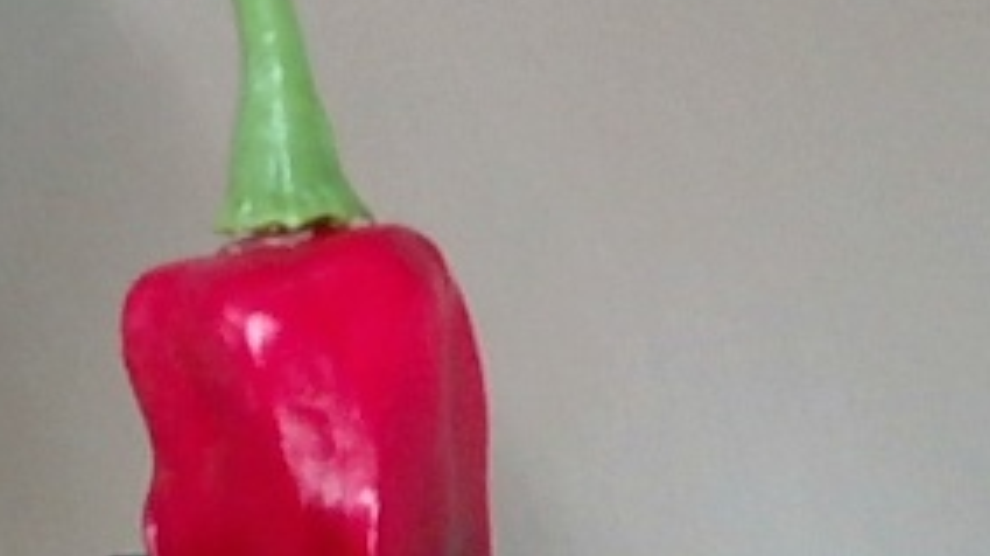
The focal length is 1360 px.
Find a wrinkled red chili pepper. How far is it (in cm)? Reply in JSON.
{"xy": [306, 484], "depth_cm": 13.3}
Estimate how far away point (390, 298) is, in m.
0.140
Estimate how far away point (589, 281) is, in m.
0.345
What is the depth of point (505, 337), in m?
0.345
